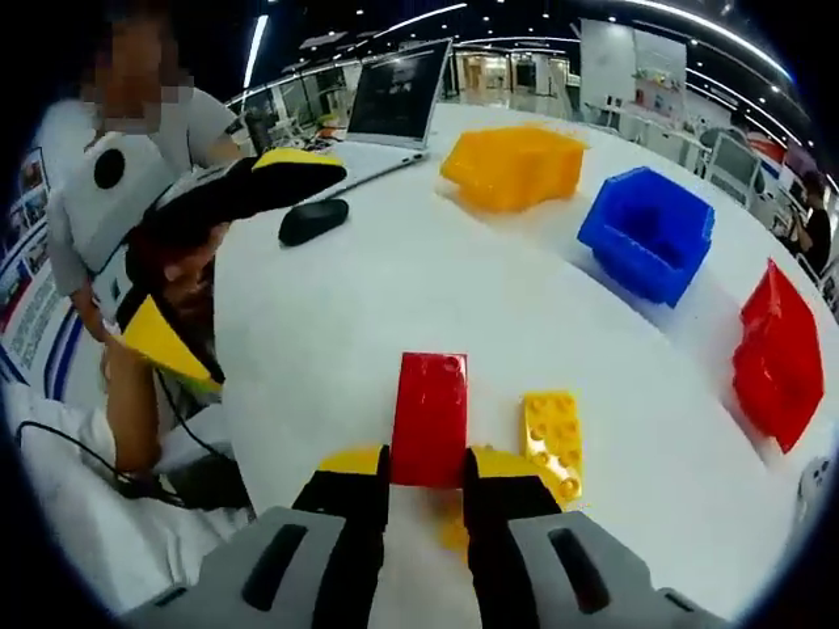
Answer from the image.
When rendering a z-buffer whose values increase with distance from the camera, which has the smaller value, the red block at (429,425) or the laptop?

the red block

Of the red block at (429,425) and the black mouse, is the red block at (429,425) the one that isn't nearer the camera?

no

